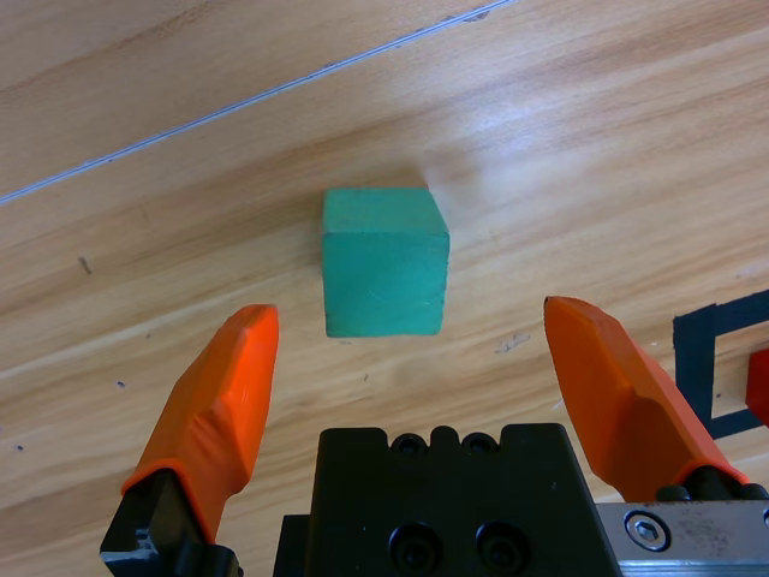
Operator: What's the actual width across the green cube (inches)?
Robot: 1.6 inches
Operator: Distance from camera: which is greater, the black tape square or the green cube?
Robot: The black tape square
Operator: Please determine how far apart the green cube @ (385, 260) and the black tape square @ (709, 362) are. Give it in inches.
Robot: 7.7 inches
